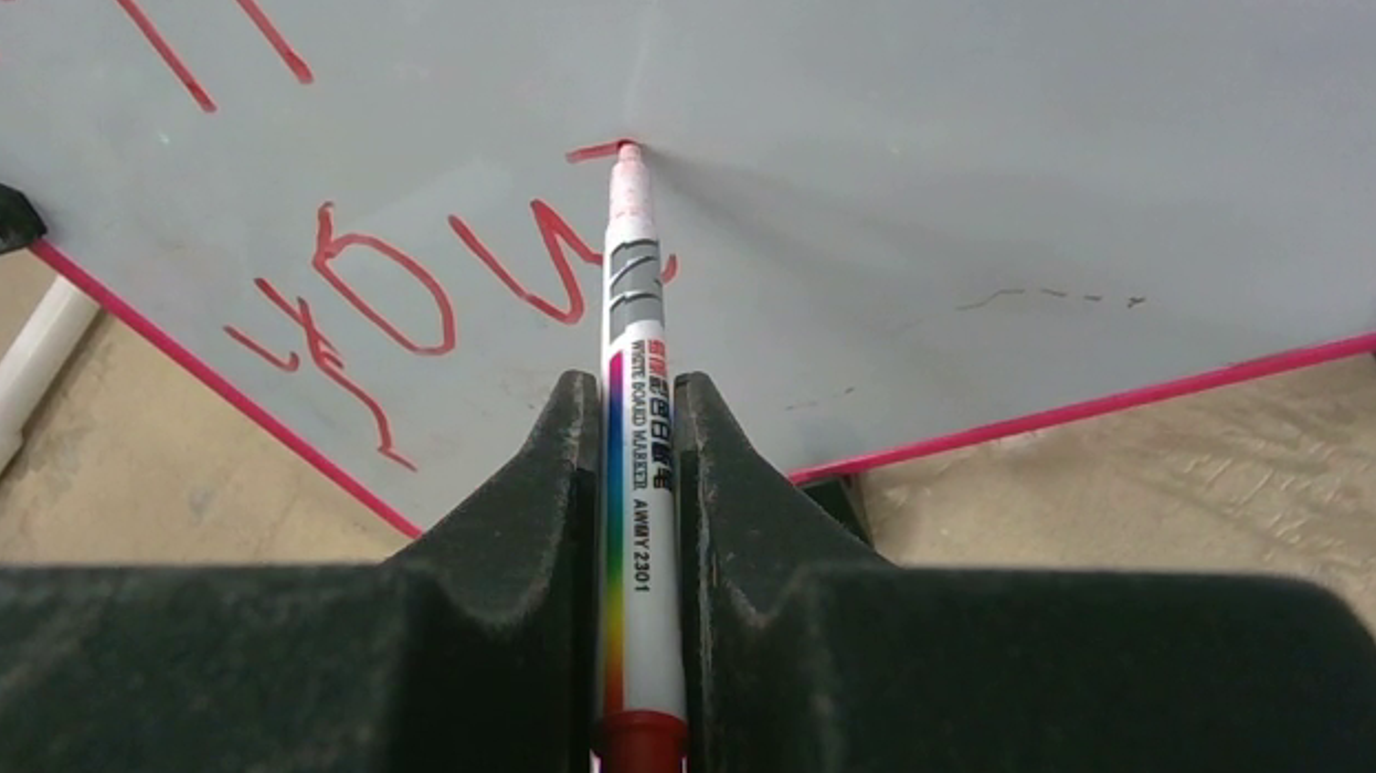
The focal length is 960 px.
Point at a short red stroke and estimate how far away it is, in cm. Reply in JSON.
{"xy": [332, 244], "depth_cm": 22.5}
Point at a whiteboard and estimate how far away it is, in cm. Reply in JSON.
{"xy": [1085, 80], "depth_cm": 18.3}
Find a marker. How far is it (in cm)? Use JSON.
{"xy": [643, 670], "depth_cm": 9.4}
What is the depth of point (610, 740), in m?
0.089
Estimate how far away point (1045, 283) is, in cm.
22.2
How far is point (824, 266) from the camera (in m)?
0.222
